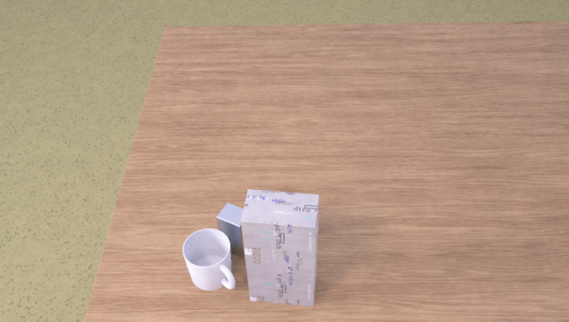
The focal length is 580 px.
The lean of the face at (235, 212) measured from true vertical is 90°.
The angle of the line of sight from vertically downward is 45°.
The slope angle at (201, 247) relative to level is 87°.
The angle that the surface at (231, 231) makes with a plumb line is 0°.
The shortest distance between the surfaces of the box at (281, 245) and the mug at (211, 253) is 2.2 cm.
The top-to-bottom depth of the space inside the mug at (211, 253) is 6.9 cm.
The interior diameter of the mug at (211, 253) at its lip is 7.4 cm.
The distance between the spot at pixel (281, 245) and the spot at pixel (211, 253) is 21.5 cm.
